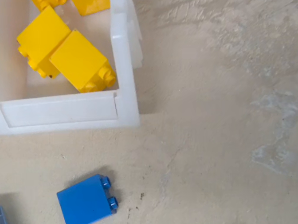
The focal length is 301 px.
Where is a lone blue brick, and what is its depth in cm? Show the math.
Pixel: (86, 202)
Endpoints: (62, 212), (110, 192)
Size in pixels = √((110 - 62)² + (212 - 192)²) = 52 px
True size ≈ 4.2 cm
Distance from the camera = focal length × true size / size in pixels = 301 × 4.2 / 52 = 24.3 cm
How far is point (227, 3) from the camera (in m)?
0.243
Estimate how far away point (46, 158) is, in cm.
26.8
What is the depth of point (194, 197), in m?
0.229
